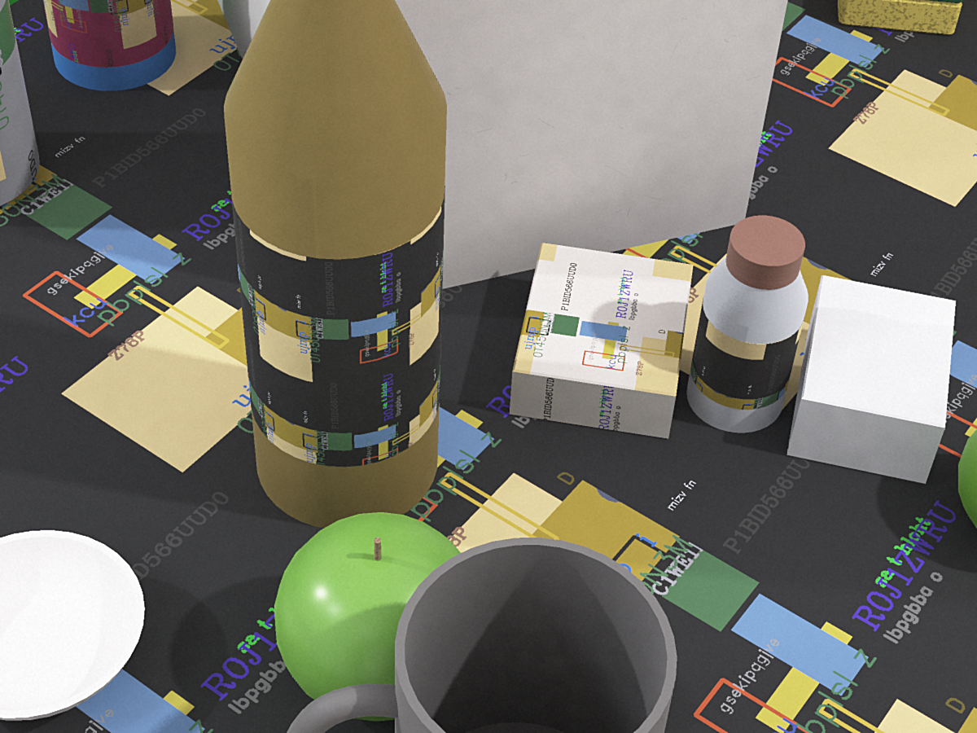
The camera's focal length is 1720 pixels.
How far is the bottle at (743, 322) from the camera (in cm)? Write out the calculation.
Physical size ≈ 4.1 cm
Opposite edges: (700, 314), (799, 333)
Size in pixels = √((799 - 700)² + (333 - 314)²) = 101 px
Depth = focal length · physical size / size in pixels = 1720 · 4.1 / 101 = 69.8 cm
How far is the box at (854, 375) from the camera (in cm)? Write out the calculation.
Physical size ≈ 6.0 cm
Opposite edges: (802, 365), (947, 393)
Size in pixels = √((947 - 802)² + (393 - 365)²) = 148 px
Depth = focal length · physical size / size in pixels = 1720 · 6.0 / 148 = 69.7 cm
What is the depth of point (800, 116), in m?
0.894
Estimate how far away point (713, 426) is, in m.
0.743
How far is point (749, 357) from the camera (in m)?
0.707
